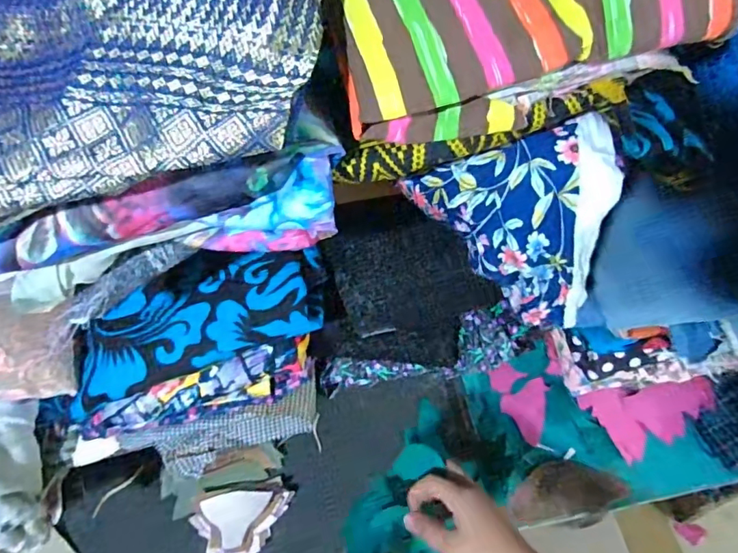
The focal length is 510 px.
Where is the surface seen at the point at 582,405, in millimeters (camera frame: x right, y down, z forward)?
(289, 166, 698)

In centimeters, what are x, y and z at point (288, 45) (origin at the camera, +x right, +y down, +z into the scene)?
(-3.4, -9.9, 20.7)

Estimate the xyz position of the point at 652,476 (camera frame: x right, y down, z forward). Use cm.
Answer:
(36.5, 24.9, 67.3)

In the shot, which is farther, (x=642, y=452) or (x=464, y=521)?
(x=642, y=452)

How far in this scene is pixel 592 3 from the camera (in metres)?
0.21

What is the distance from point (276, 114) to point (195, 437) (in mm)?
336

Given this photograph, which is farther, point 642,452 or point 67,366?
point 642,452

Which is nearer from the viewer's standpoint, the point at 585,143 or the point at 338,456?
the point at 585,143

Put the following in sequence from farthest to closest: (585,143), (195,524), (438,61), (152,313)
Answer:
(195,524)
(152,313)
(585,143)
(438,61)

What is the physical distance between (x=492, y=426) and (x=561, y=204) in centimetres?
51.2

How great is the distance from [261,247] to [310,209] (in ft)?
0.17

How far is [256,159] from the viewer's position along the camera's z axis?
22.5 centimetres

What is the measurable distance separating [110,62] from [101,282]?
0.429 ft

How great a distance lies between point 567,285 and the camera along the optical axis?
291 mm

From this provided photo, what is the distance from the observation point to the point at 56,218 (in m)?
0.24

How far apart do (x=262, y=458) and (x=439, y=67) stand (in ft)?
1.95

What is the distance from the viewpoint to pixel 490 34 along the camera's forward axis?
8.46 inches

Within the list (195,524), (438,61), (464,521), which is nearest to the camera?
(438,61)

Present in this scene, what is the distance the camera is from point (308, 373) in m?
0.45

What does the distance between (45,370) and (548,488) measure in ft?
1.84

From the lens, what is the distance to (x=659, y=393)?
685 millimetres

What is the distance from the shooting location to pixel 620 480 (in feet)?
2.21

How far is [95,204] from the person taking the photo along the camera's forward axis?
0.771 ft
